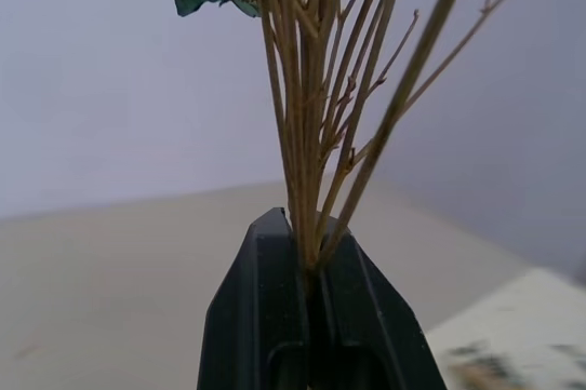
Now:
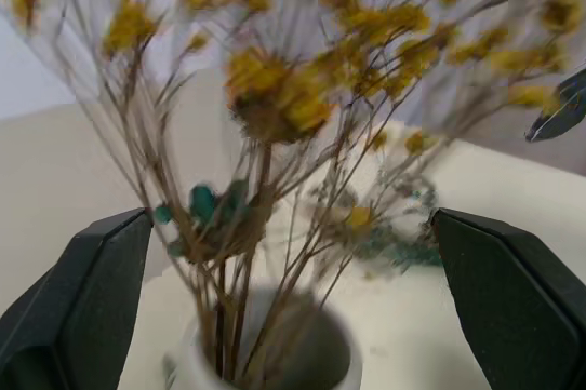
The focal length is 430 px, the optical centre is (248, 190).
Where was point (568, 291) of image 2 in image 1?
on the gripper
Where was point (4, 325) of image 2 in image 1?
on the gripper
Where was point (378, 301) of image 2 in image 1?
out of view
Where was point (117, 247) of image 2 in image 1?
on the gripper
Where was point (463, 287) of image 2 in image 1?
on the gripper
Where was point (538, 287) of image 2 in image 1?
on the gripper
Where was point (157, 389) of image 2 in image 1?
out of view
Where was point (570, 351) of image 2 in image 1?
on the gripper
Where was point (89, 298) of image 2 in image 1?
on the gripper
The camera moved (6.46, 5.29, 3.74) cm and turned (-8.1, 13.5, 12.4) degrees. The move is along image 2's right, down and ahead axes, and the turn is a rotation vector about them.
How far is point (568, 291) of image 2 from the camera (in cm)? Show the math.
Match in image 1: it moves with the camera, so can't triangulate
Depth by eye ≈ 6.6 cm
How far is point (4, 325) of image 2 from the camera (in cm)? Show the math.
Match in image 1: it moves with the camera, so can't triangulate
Depth by eye ≈ 6.2 cm
